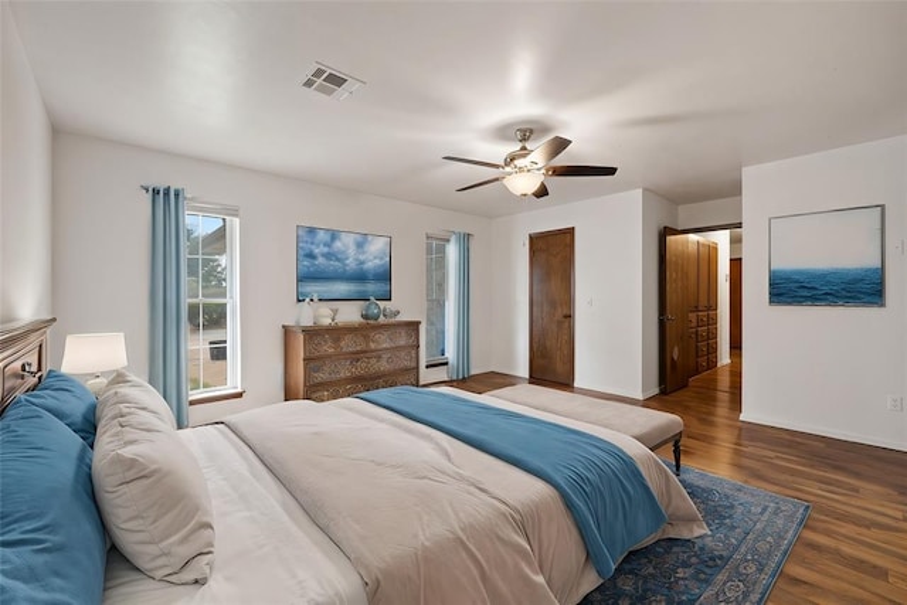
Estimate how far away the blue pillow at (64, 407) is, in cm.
151.3
